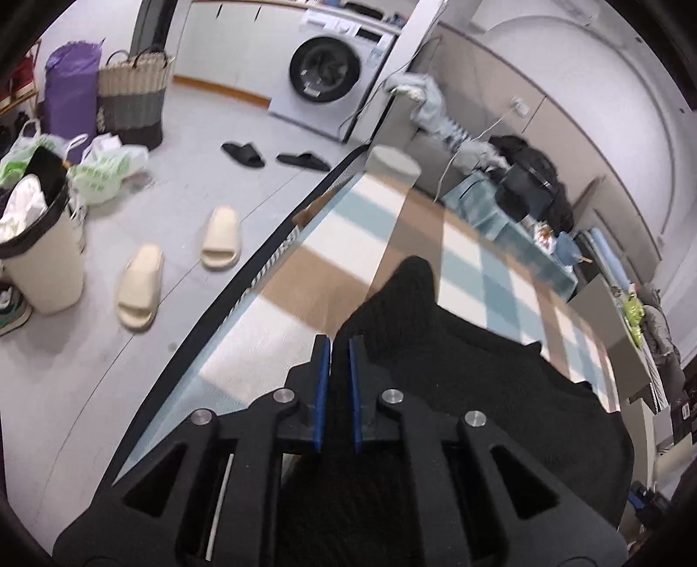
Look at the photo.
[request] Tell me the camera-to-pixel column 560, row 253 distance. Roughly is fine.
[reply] The distance from the camera to pixel column 560, row 253 is 99 cm.
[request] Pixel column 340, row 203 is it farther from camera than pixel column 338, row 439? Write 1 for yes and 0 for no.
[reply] 1
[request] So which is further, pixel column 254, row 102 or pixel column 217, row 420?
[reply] Between pixel column 254, row 102 and pixel column 217, row 420, the object deeper in the scene is pixel column 254, row 102.
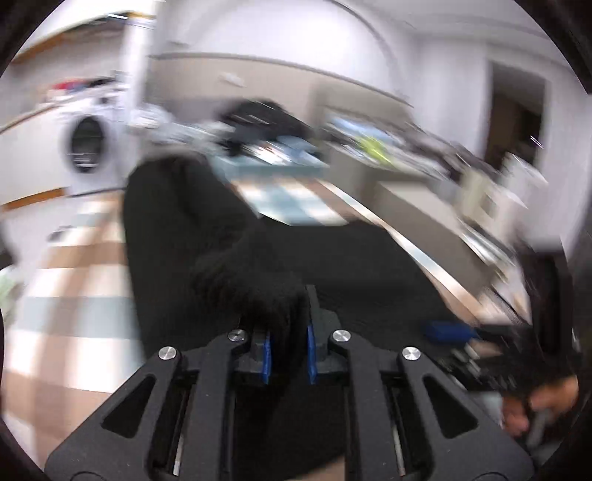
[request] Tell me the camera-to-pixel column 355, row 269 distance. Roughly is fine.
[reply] The distance from the camera to pixel column 355, row 269 is 30 cm.
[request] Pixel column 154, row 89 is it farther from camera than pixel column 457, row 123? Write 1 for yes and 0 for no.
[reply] 0
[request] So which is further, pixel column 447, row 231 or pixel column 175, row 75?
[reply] Between pixel column 447, row 231 and pixel column 175, row 75, the object deeper in the scene is pixel column 175, row 75.
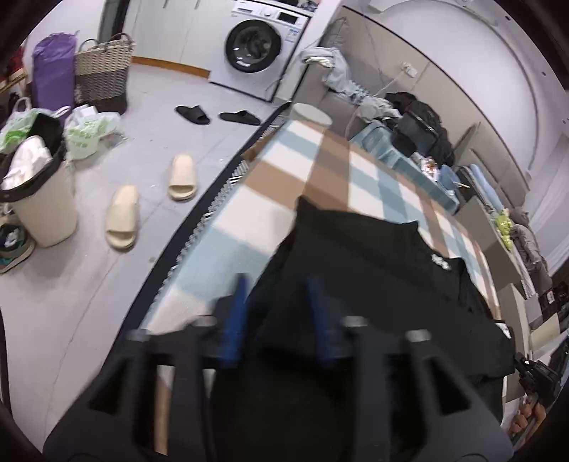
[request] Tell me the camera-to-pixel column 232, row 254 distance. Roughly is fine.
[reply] The distance from the camera to pixel column 232, row 254 is 21 cm.
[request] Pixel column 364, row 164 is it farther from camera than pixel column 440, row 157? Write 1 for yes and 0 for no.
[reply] 0
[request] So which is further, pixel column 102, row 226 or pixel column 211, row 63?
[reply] Between pixel column 102, row 226 and pixel column 211, row 63, the object deeper in the scene is pixel column 211, row 63.
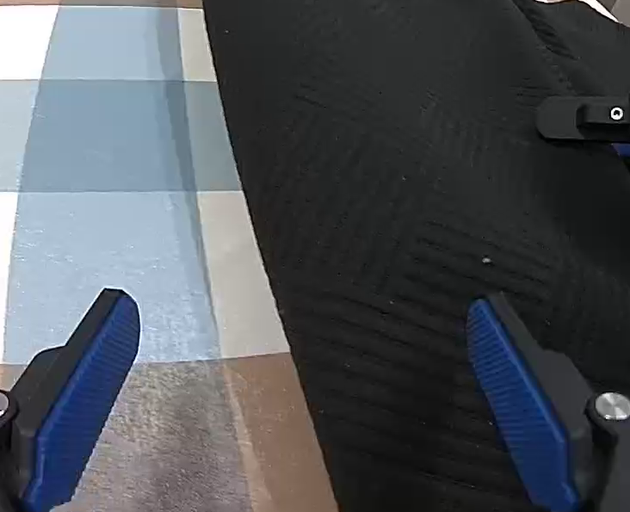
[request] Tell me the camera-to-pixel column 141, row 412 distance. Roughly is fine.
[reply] The distance from the camera to pixel column 141, row 412 is 15 cm.
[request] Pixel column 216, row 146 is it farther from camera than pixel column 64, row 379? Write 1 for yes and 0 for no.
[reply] 1
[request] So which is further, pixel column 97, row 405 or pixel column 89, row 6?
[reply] Between pixel column 97, row 405 and pixel column 89, row 6, the object deeper in the scene is pixel column 89, row 6.
